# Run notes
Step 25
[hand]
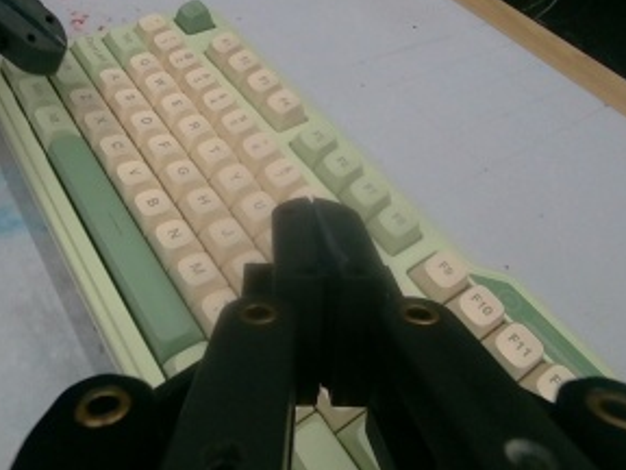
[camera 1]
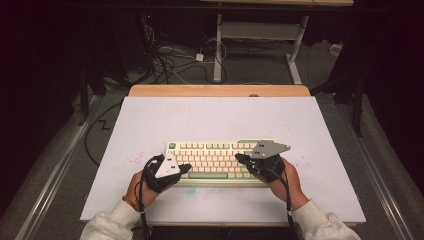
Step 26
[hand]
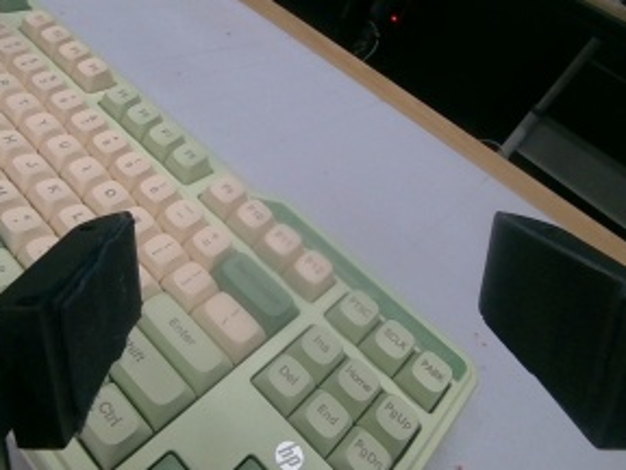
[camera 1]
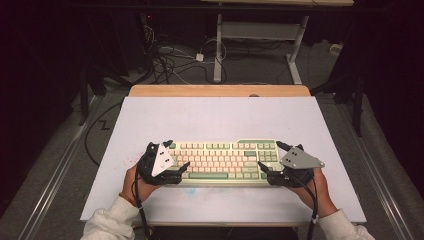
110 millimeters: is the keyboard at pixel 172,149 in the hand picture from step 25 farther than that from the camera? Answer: yes
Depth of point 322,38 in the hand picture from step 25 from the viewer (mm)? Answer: 355 millimeters from the camera.
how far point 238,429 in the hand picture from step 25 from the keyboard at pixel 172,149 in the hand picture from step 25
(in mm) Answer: My estimate is 181 millimeters.
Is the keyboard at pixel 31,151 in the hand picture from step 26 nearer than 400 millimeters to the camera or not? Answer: yes
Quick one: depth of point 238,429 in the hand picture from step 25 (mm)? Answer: That's 52 millimeters.
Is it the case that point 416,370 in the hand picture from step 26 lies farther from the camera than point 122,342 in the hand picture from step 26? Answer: yes
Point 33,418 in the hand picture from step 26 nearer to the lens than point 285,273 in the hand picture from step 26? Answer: yes
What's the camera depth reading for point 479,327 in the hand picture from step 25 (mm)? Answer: About 183 millimeters.
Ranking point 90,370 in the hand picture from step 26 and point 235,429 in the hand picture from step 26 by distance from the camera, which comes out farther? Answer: Farther: point 235,429 in the hand picture from step 26
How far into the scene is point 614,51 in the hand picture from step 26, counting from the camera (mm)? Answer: Roughly 1377 millimeters from the viewpoint.
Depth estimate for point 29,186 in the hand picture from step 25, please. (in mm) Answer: Roughly 204 millimeters.
